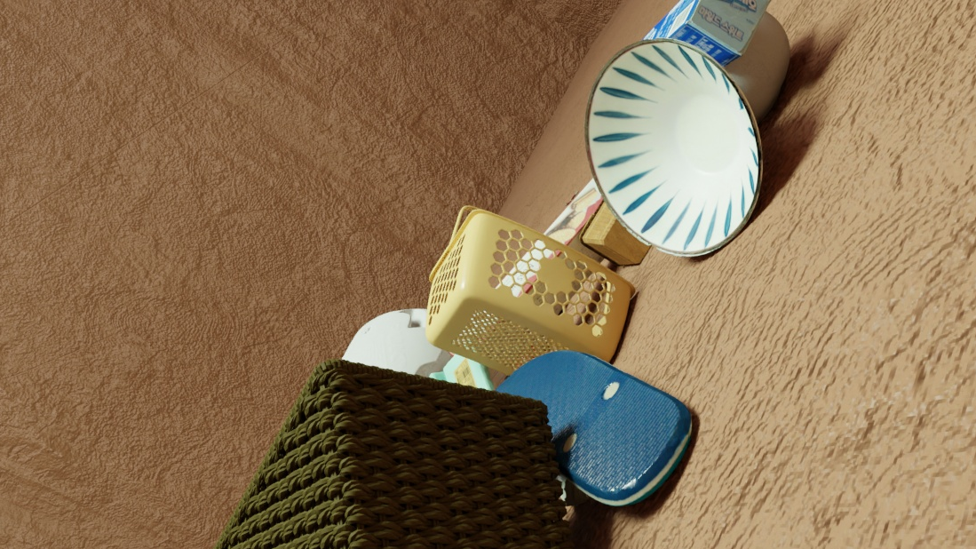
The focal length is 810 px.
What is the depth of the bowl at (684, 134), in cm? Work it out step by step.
Opposite edges: (678, 41), (678, 256)
True size ≈ 17.9 cm
Size in the image = 256 − 41 = 215 px
Depth = focal length × true size / size in the image = 810 × 17.9 / 215 = 67.4 cm
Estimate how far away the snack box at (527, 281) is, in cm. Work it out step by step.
Opposite edges: (435, 264), (620, 343)
True size ≈ 22.8 cm
Size in the image = √((620 − 435)² + (343 − 264)²) = 201 px
Depth = focal length × true size / size in the image = 810 × 22.8 / 201 = 91.9 cm
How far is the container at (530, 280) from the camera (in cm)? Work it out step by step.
Opposite edges: (434, 268), (620, 343)
True size ≈ 20.1 cm
Size in the image = √((620 − 434)² + (343 − 268)²) = 201 px
Depth = focal length × true size / size in the image = 810 × 20.1 / 201 = 81.0 cm
